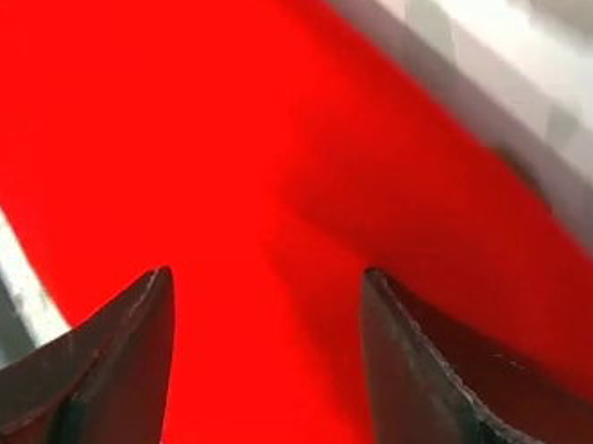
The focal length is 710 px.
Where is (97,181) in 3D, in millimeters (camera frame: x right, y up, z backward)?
(-72, 15, -252)

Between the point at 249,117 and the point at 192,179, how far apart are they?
0.038m

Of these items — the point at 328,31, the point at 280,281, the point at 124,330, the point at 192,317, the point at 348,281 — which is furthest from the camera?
the point at 192,317

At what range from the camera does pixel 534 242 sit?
0.123 metres

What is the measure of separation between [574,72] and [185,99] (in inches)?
4.36

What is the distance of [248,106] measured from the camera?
0.173 meters

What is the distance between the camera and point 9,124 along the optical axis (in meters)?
0.294

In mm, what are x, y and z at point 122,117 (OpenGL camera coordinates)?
(-56, 34, -224)

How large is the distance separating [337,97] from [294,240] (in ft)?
0.138

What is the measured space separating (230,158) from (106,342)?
3.59 inches

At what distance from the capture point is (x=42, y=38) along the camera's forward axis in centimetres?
25.0

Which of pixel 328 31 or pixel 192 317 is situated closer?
pixel 328 31

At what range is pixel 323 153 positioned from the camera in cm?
15.7

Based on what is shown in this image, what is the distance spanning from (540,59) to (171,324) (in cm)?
8.7

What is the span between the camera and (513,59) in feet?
0.393

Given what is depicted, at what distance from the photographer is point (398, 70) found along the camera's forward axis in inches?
5.34

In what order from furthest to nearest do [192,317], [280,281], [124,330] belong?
[192,317], [280,281], [124,330]

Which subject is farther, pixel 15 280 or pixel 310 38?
pixel 15 280

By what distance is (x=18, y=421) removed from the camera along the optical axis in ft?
0.230

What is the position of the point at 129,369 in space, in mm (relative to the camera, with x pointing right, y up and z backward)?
(-25, -22, -104)

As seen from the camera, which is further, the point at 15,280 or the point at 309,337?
the point at 15,280

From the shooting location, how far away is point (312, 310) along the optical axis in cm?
17.8

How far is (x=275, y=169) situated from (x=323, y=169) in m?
0.017
